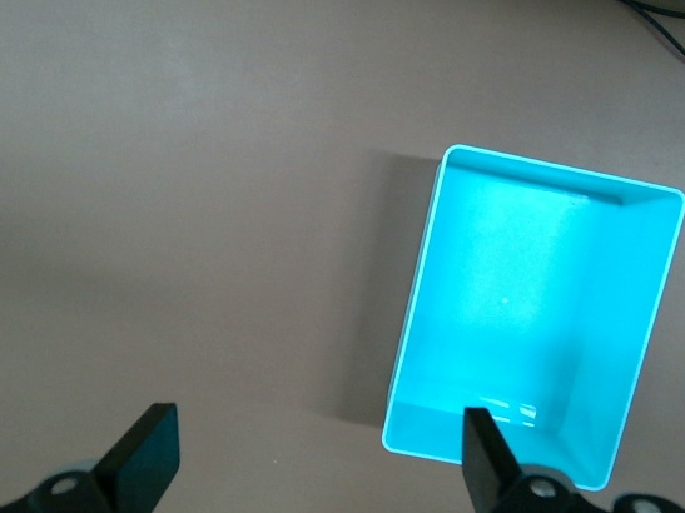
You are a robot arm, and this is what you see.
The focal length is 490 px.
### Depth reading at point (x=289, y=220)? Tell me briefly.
Somewhere near 58.0 cm.

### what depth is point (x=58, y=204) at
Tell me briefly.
Depth: 59.4 cm.

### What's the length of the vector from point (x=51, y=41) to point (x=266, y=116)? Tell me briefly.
26.7 cm

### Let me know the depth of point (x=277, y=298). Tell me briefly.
59.5 cm from the camera.

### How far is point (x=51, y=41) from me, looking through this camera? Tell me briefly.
Estimated at 56.6 cm.

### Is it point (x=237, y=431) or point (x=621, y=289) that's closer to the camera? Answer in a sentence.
Pretty sure it's point (x=621, y=289).

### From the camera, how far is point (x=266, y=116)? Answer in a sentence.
Point (x=266, y=116) sits about 56.4 cm away.

